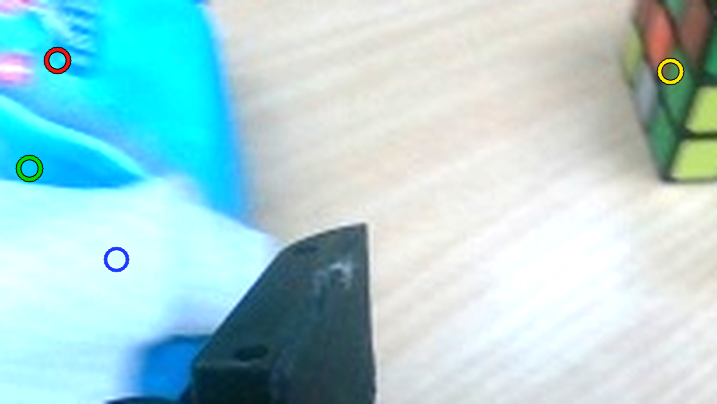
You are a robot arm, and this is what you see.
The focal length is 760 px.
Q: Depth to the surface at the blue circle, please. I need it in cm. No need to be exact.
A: 13cm.
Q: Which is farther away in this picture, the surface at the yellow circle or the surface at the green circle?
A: The surface at the yellow circle.
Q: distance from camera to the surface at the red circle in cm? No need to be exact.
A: 16cm.
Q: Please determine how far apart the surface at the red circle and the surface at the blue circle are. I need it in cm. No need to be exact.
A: 5cm.
